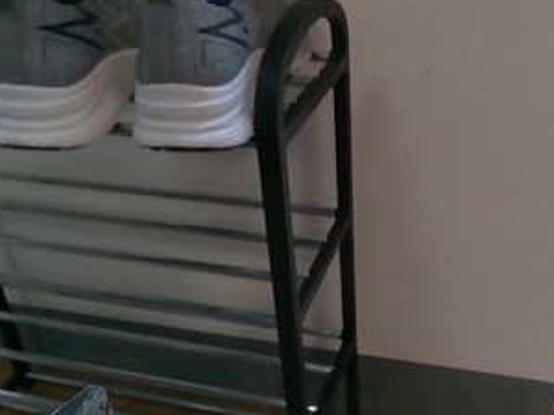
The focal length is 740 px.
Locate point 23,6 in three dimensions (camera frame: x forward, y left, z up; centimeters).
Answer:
(50.7, 16.4, 13.1)

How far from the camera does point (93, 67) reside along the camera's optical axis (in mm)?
528

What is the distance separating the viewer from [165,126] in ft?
1.639

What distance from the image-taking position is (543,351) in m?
0.674

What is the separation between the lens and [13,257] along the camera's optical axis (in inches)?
34.35

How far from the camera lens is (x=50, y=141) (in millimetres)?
530

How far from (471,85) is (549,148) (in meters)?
0.086

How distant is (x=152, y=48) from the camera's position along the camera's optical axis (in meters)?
0.490

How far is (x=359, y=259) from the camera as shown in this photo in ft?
2.273

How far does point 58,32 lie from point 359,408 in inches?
19.42

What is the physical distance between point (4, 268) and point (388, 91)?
0.521 metres

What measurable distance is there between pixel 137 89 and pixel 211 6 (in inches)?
3.09

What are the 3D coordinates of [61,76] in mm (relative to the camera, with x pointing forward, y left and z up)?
(519, 143, 88)

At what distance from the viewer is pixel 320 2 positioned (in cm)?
50.3

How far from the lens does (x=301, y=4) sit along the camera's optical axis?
48.4 centimetres

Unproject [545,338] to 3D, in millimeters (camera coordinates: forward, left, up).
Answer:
(671, -255, -124)
